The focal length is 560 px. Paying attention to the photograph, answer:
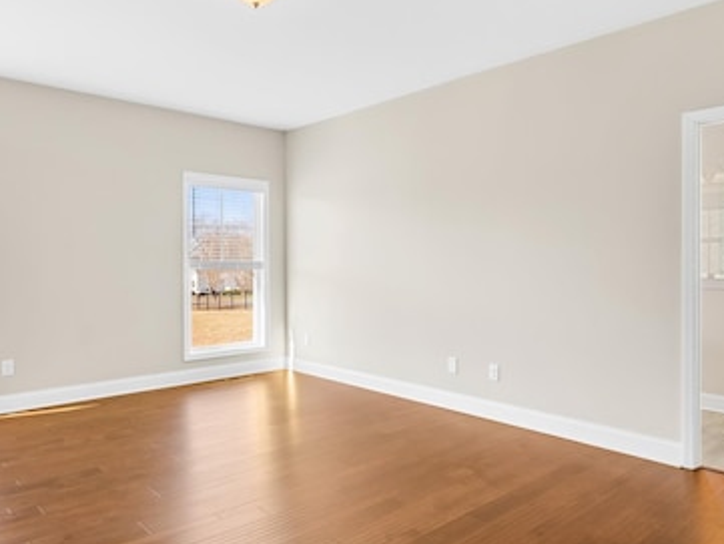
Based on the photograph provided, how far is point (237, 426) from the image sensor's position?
4238 millimetres

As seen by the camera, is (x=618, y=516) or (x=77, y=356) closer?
(x=618, y=516)

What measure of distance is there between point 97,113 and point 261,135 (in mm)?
1695

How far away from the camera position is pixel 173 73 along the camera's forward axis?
4537 millimetres

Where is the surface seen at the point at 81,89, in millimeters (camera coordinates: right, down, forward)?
(-2411, -1574, 4992)

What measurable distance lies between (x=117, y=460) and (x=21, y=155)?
2.78m

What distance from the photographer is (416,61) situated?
4.20 metres

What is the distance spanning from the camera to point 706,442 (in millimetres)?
3739

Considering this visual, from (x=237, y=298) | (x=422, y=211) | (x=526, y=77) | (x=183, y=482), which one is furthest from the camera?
(x=237, y=298)

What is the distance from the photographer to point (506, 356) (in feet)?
14.0

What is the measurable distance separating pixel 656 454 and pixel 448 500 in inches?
57.0

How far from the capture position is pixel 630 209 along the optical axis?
3534 mm

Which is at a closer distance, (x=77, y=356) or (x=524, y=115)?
(x=524, y=115)

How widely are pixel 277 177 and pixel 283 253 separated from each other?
86 cm

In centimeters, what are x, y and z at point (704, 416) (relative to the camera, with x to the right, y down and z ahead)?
(277, 116, 442)

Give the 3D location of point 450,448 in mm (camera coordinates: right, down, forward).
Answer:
(592, 1170, 3706)

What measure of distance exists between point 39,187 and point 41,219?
0.88ft

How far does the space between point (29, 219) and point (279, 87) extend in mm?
2362

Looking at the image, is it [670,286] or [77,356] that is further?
[77,356]

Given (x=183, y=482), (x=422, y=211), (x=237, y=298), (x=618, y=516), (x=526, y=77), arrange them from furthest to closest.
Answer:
(x=237, y=298) > (x=422, y=211) > (x=526, y=77) > (x=183, y=482) > (x=618, y=516)

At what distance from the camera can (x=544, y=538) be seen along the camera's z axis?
247 centimetres

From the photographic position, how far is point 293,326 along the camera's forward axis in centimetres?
642

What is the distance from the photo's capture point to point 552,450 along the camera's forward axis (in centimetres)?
362
